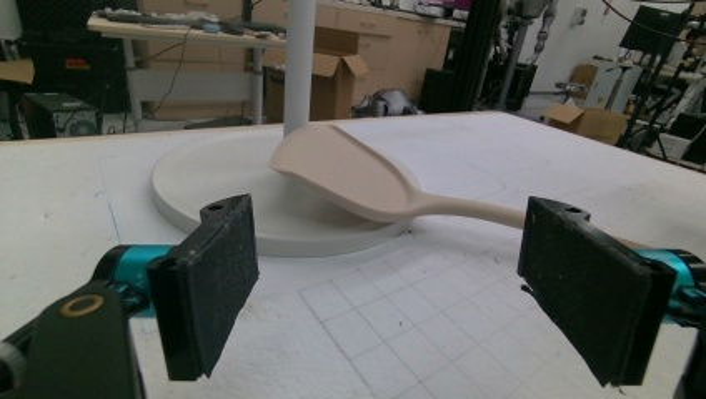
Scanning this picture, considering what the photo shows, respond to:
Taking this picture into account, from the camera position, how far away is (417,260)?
228mm

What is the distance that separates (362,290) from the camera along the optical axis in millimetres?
197

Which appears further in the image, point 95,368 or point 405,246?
point 405,246

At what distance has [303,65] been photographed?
25.8 centimetres

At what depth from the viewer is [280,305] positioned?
18.0 cm

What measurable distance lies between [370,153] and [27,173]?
0.25m

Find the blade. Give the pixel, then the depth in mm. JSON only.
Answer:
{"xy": [350, 178], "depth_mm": 240}

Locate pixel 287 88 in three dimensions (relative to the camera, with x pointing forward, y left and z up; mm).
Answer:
(267, 49, 82)

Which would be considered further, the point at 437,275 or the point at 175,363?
the point at 437,275

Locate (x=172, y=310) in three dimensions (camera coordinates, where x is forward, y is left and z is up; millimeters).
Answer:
(64, 32, -20)

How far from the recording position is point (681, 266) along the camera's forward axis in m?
0.07

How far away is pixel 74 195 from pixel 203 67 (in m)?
2.07

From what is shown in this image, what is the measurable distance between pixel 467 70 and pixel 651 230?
1.29 meters

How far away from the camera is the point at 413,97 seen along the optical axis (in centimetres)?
348.8

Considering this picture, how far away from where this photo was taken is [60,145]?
0.32 m

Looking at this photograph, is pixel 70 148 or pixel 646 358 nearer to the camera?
pixel 646 358

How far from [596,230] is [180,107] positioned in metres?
2.60

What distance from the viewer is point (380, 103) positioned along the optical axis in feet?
8.56
